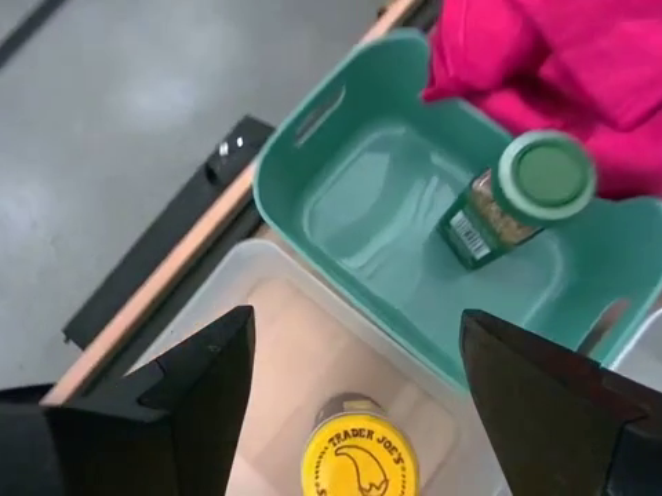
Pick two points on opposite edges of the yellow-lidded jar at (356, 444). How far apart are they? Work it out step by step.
Physical size ≈ 4.3 cm
Edge pixels: (308, 444), (410, 444)
Size in pixels = 410 − 308 = 102 px
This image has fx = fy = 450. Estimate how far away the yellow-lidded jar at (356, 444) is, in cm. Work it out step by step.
Depth = focal length × physical size / size in pixels = 450 × 4.3 / 102 = 19.0 cm
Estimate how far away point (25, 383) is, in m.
1.139
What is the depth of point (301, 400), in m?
0.295
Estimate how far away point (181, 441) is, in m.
0.063
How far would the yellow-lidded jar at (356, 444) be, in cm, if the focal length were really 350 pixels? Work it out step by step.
Depth = focal length × physical size / size in pixels = 350 × 4.3 / 102 = 14.8 cm
